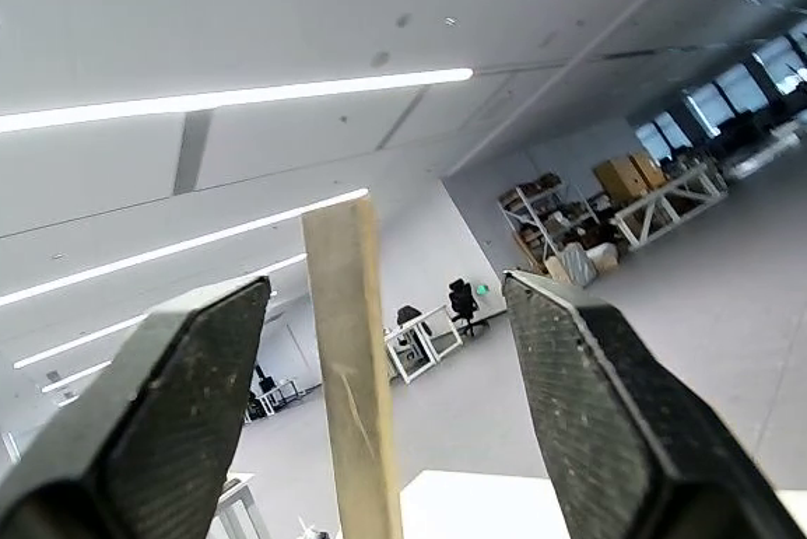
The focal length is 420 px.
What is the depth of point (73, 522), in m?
0.050
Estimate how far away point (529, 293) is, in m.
0.089
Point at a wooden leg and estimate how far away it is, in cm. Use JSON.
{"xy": [358, 395], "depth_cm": 9.5}
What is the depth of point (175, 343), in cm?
6.4
